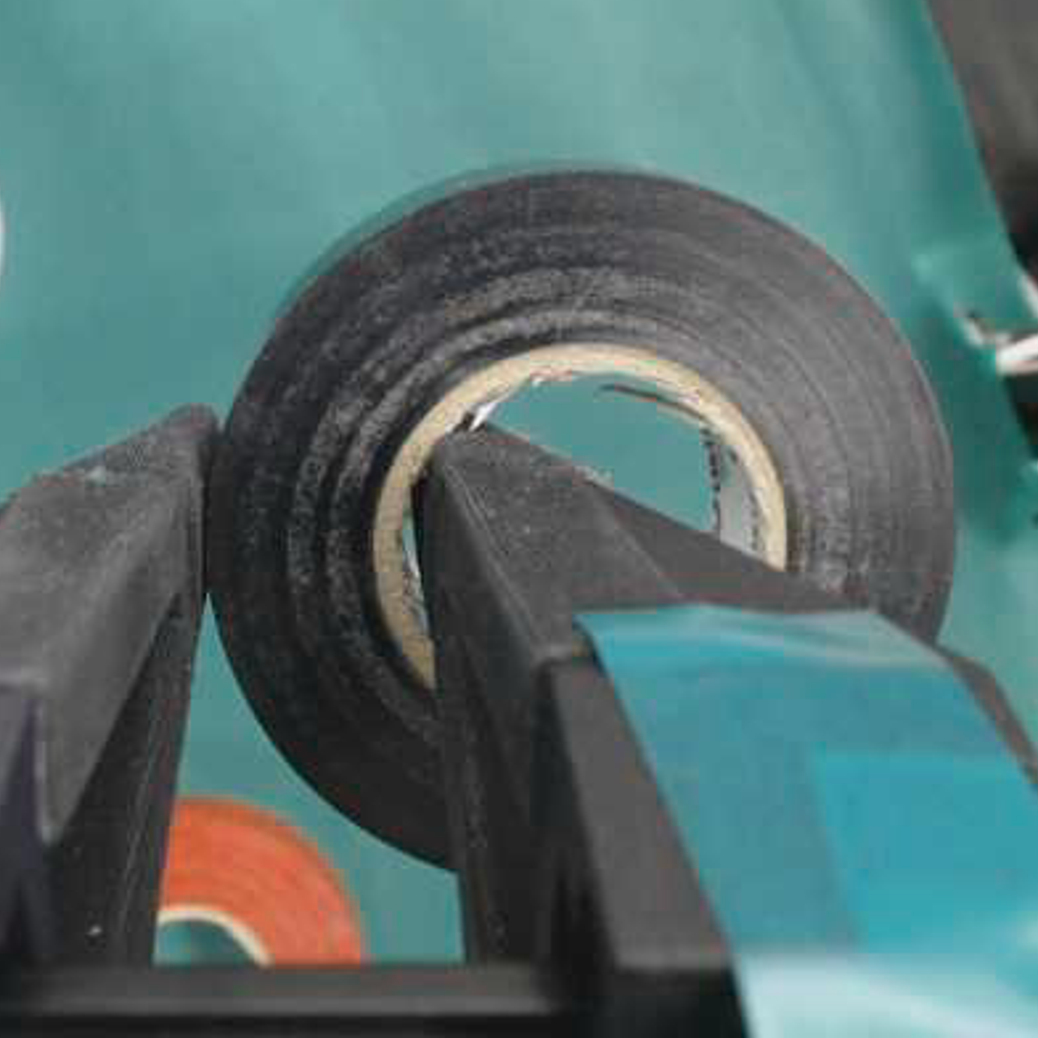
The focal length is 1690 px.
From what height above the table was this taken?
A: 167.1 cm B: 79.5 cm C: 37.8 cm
C: 37.8 cm
